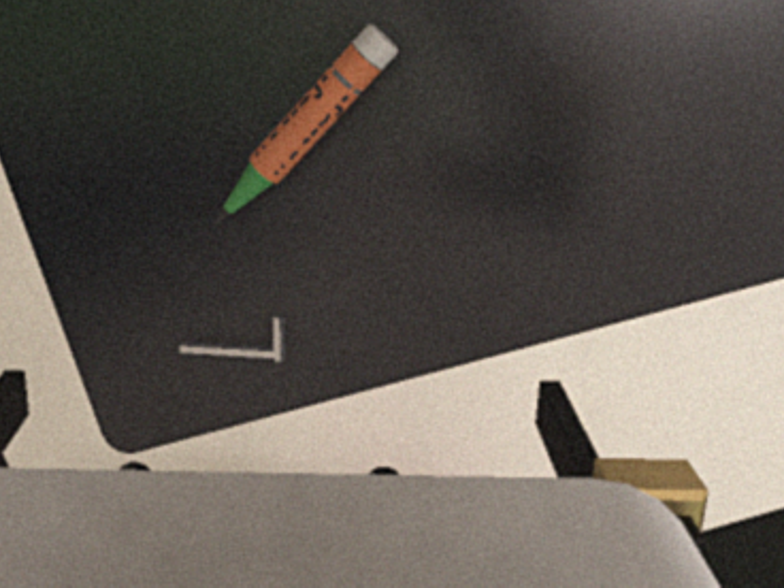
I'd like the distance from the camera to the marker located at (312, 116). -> ~35.7 centimeters
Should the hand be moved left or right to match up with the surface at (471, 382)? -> right
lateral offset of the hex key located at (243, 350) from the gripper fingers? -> 3.5 centimeters left
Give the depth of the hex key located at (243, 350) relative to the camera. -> ~39.3 centimeters
